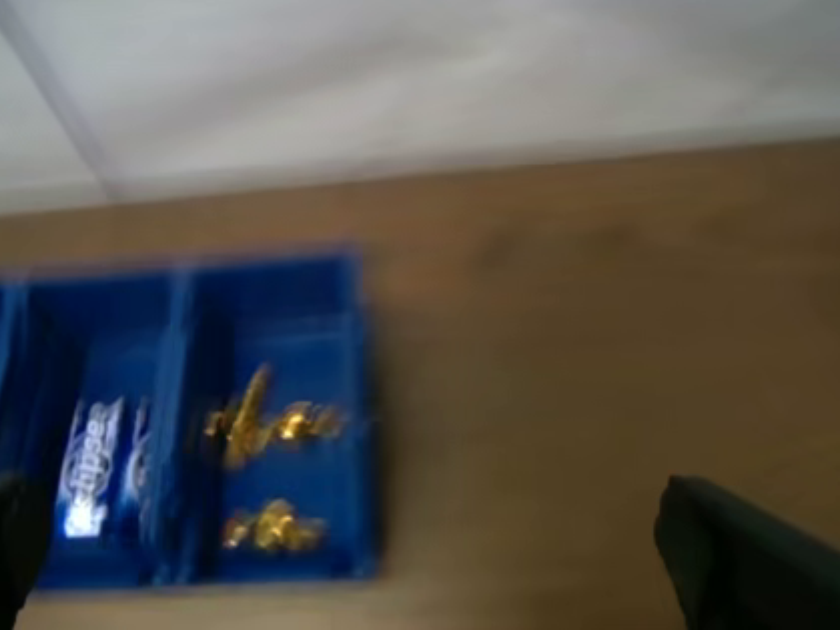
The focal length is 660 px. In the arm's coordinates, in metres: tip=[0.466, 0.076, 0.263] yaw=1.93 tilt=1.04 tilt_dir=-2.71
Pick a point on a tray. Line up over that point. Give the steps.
Tray: at (181, 410)
Where the gripper would land: (418, 614)
Error right in the image ≈ -0.113 m
Error up in the image ≈ 0.083 m
Image right, in the arm's axes = (cos(yaw), sin(yaw)) = (cos(1.93), sin(1.93)) = (-0.352, 0.936)
Image up, in the arm's axes = (-sin(yaw), cos(yaw)) = (-0.936, -0.352)
Move = error right · image right + error up · image up = -0.113 · (-0.352, 0.936) + 0.083 · (-0.936, -0.352) = (-0.038, -0.135) m
New position = tip + move = (0.466, 0.076) + (-0.038, -0.135) = (0.428, -0.059) m
Length of the move = √((-0.038)² + (-0.135)²) = 0.140 m
Already lined up (within 0.02 m)? 0.140 ≥ 0.02, so no
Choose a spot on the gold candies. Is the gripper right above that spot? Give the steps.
Gold candies: at (259, 424)
Where the gripper would land: (418, 614)
Error right in the image ≈ -0.094 m
Error up in the image ≈ 0.100 m
Image right, in the arm's axes = (cos(yaw), sin(yaw)) = (cos(1.93), sin(1.93)) = (-0.352, 0.936)
Image up, in the arm's axes = (-sin(yaw), cos(yaw)) = (-0.936, -0.352)
Move = error right · image right + error up · image up = -0.094 · (-0.352, 0.936) + 0.100 · (-0.936, -0.352) = (-0.061, -0.123) m
New position = tip + move = (0.466, 0.076) + (-0.061, -0.123) = (0.405, -0.047) m
Length of the move = √((-0.061)² + (-0.123)²) = 0.137 m
Lined up (within 0.02 m)? 0.137 ≥ 0.02, so no
